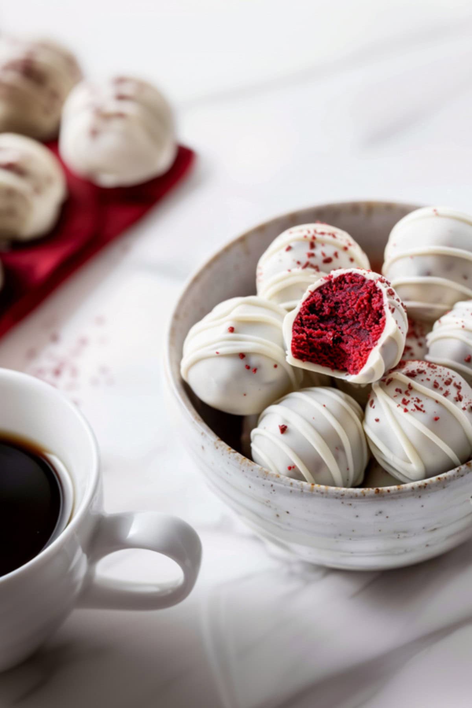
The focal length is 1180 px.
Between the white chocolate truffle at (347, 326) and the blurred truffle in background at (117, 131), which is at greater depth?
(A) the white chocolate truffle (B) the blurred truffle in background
B
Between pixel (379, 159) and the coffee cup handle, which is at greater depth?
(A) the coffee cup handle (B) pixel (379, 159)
B
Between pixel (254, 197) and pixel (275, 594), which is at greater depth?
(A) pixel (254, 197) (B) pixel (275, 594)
A
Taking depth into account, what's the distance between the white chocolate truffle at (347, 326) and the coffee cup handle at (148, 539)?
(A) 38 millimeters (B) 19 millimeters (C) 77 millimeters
C
